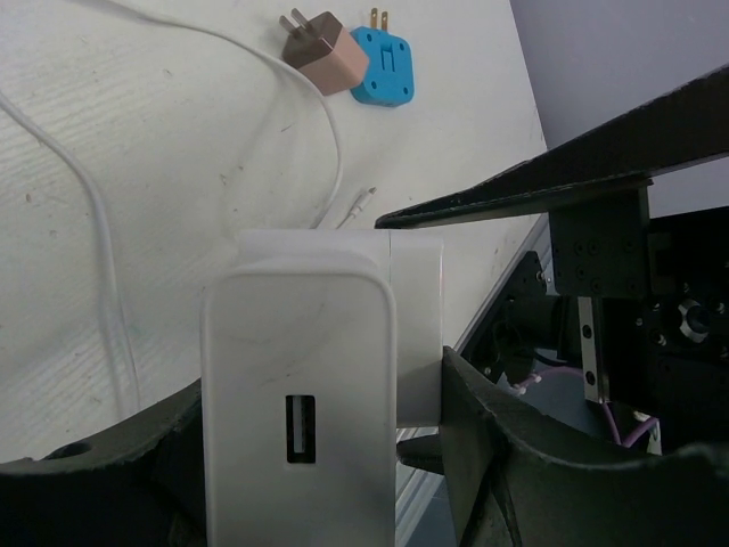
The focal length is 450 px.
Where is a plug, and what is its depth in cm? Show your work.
Position in the image: (320, 48)
Edge pixels: (297, 26), (356, 85)
Apparent size = √((356 - 297)² + (85 - 26)²) = 83 px
Real size ≈ 5.3 cm
Distance = focal length · real size / apparent size = 450 · 5.3 / 83 = 28.7 cm
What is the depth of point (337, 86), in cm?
31.3
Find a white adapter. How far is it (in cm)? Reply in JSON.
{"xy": [304, 358], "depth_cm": 7.8}
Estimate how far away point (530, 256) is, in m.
0.571
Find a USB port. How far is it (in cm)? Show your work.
Position in the image: (300, 405)
Edge pixels: (300, 396), (300, 463)
Apparent size = 463 - 396 = 67 px
Real size ≈ 1.3 cm
Distance = focal length · real size / apparent size = 450 · 1.3 / 67 = 8.7 cm
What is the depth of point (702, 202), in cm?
61.2
